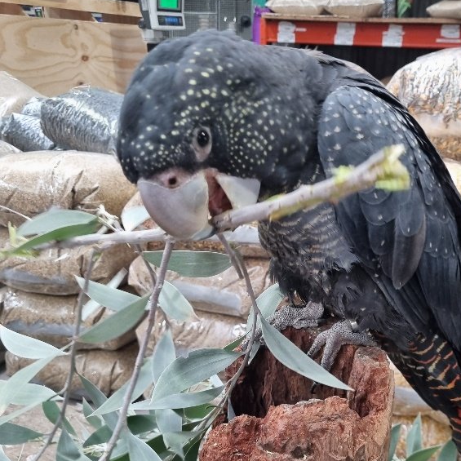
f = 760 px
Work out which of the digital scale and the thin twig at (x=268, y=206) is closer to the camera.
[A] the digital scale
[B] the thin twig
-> [B]
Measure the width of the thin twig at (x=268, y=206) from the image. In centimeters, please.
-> 1cm
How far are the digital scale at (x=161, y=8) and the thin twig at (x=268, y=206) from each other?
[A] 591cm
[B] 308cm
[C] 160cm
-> [C]
